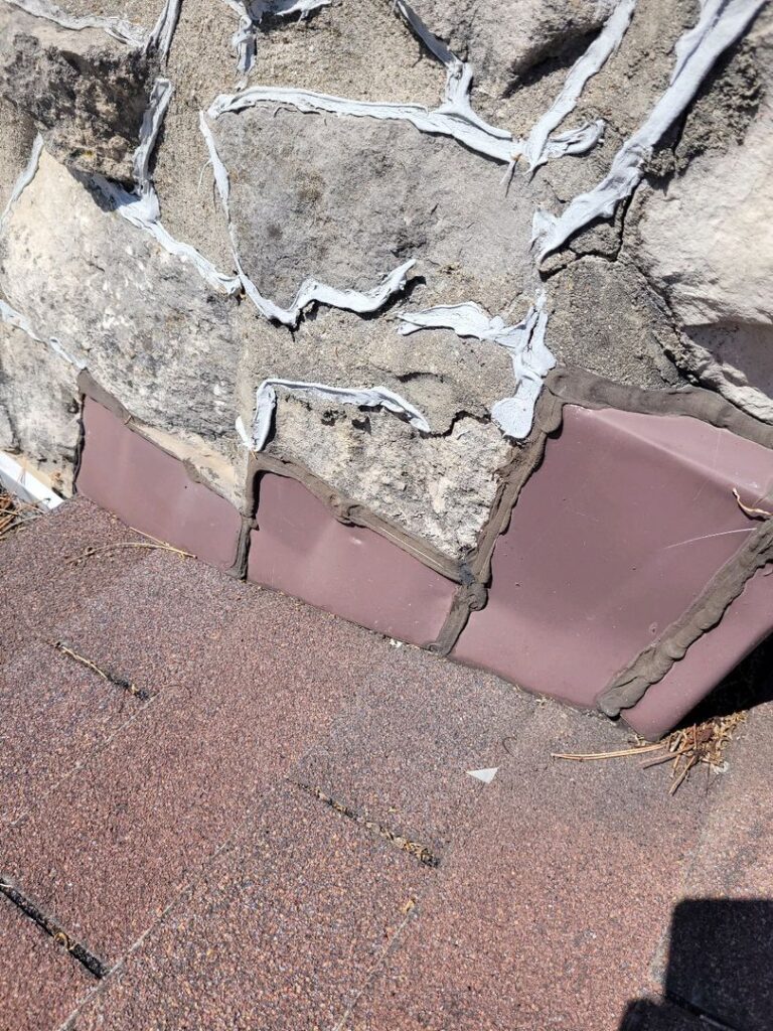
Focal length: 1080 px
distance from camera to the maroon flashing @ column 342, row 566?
Around 76.3 centimeters
